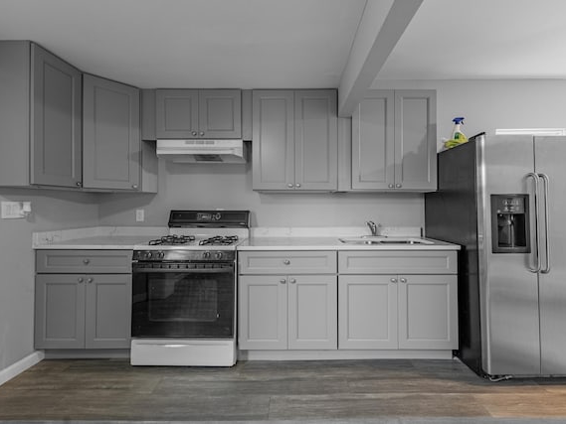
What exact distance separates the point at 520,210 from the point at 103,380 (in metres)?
3.05

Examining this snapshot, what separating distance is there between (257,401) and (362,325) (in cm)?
102

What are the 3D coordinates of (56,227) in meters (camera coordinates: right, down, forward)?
(-1.85, 0.13, 3.23)

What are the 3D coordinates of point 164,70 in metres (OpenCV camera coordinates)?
(-0.91, -1.10, 3.06)

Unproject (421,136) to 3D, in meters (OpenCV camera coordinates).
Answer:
(1.17, -0.64, 3.41)

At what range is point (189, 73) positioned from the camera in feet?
10.3

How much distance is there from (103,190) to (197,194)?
2.71 feet

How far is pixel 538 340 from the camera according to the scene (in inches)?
106

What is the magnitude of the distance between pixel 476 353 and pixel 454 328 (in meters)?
0.26

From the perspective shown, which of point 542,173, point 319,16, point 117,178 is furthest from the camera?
point 117,178

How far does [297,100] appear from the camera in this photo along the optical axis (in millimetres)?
3460

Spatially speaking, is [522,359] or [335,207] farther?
[335,207]

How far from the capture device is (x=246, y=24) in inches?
93.1

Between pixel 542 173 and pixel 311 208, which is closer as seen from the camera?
pixel 542 173

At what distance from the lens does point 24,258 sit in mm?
2862

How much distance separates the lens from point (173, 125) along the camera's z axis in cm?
343

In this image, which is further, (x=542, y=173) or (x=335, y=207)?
(x=335, y=207)

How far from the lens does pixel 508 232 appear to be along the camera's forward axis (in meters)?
2.74

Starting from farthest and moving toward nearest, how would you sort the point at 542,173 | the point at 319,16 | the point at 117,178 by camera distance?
1. the point at 117,178
2. the point at 542,173
3. the point at 319,16

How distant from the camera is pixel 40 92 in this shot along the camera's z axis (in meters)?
2.66

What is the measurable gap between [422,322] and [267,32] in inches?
92.0

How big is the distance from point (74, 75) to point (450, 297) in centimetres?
332

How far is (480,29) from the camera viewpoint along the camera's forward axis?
2.62 metres
